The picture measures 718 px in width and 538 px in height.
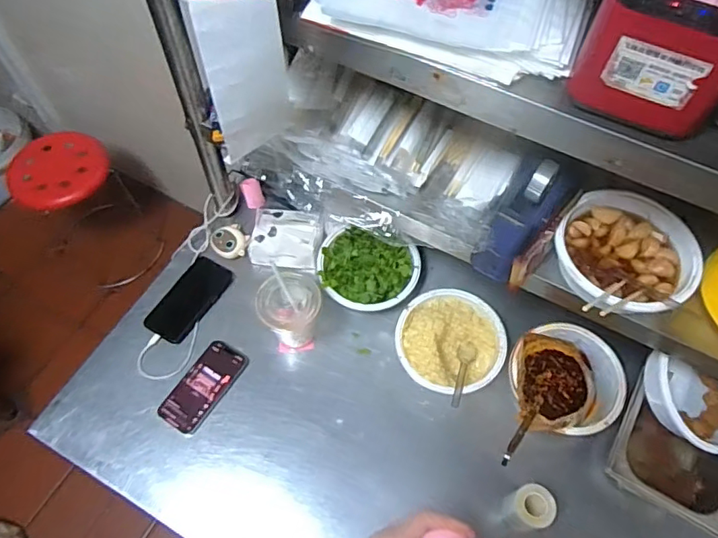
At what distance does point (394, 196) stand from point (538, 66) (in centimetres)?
29.4

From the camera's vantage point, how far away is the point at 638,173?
19.15 inches

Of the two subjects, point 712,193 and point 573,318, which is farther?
point 573,318

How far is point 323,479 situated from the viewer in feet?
2.549

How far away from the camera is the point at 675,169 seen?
18.41 inches

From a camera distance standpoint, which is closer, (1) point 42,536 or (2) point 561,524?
(2) point 561,524

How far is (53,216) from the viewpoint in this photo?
1913 millimetres

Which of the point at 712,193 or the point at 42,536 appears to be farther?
the point at 42,536

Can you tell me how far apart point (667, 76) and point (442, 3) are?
0.727 feet

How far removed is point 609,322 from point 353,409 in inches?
16.60

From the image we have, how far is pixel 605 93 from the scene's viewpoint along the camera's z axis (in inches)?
17.74

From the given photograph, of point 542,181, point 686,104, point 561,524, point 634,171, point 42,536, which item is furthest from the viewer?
point 42,536

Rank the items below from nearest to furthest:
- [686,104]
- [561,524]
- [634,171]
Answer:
[686,104], [634,171], [561,524]

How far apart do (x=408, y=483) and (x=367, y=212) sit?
400 millimetres

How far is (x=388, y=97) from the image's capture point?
2.451 ft

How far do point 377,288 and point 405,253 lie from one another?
0.267 ft

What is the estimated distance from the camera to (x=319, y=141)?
70.4 cm

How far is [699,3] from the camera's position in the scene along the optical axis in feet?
1.323

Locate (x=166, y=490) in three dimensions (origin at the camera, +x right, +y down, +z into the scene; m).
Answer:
(-0.278, 0.321, 0.766)

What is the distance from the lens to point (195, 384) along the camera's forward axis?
0.825 meters

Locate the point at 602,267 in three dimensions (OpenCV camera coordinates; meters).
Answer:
(0.308, -0.001, 0.658)

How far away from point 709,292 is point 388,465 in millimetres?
493

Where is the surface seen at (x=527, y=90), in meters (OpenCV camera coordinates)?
(0.159, -0.168, 0.492)
